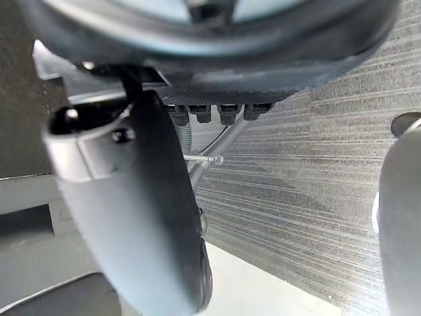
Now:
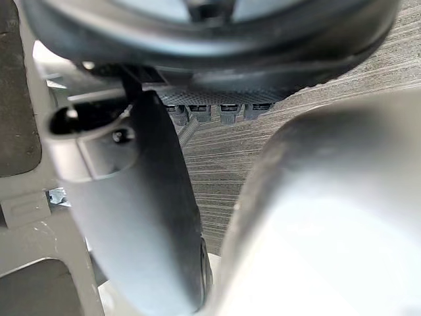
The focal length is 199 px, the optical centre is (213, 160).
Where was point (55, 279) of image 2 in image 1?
[101, 296]
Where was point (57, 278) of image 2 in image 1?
[103, 295]
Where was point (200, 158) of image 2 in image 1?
[240, 155]
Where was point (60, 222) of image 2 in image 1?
hidden
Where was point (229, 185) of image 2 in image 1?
[270, 188]
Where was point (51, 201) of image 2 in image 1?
hidden
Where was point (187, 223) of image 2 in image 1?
on the gripper
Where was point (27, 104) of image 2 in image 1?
hidden
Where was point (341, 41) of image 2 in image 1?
on the gripper
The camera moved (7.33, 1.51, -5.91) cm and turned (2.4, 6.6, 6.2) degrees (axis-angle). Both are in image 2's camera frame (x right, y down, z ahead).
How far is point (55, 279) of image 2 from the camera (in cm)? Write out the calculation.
In image 1: (101, 296)
Lens distortion: small
With the camera's turn undone = (101, 296) rotated by (-2.4, -6.6, -6.2) degrees = (82, 333)
Shift in y = 333 - 279 = 54 px
Pixels from centre = 333 - 160 = 173 px
Depth = (focal length * move down - pixels from centre * move ahead) / shift = (199 * 1.51 - 173 * (-5.91)) / 54 = (300.49 - (-1022.43)) / 54 = 1322.92 / 54 = 24.5 cm
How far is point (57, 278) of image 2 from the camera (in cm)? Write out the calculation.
In image 1: (103, 295)
Lens distortion: small
With the camera's turn undone = (103, 295) rotated by (-2.4, -6.6, -6.2) degrees = (85, 332)
Shift in y = 332 - 278 = 54 px
Pixels from centre = 332 - 160 = 172 px
Depth = (focal length * move down - pixels from centre * move ahead) / shift = (199 * 1.51 - 172 * (-5.91)) / 54 = (300.49 - (-1016.52)) / 54 = 1317.01 / 54 = 24.4 cm
